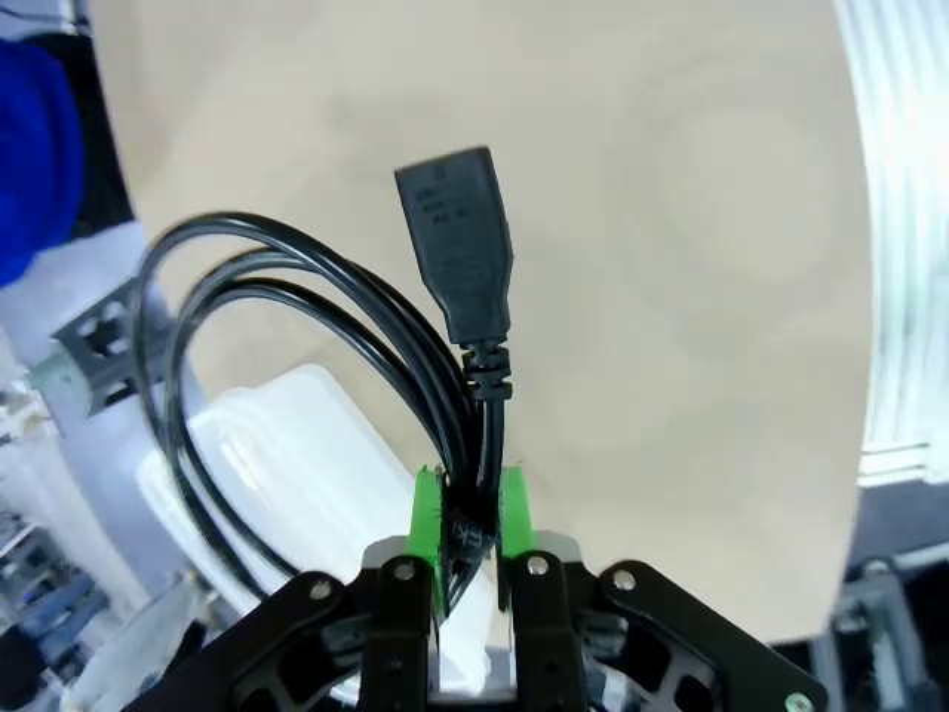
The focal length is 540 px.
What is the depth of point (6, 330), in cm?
217.8
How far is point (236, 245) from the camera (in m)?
0.424
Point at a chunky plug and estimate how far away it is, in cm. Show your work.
Location: (460, 252)
Edges: (440, 158), (489, 343)
Size in the image = √((489 − 440)² + (343 − 158)²) = 191 px
Real size ≈ 4.6 cm
Depth = focal length × real size ÷ size in the image = 540 × 4.6 ÷ 191 = 13.0 cm
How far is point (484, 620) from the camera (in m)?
0.445
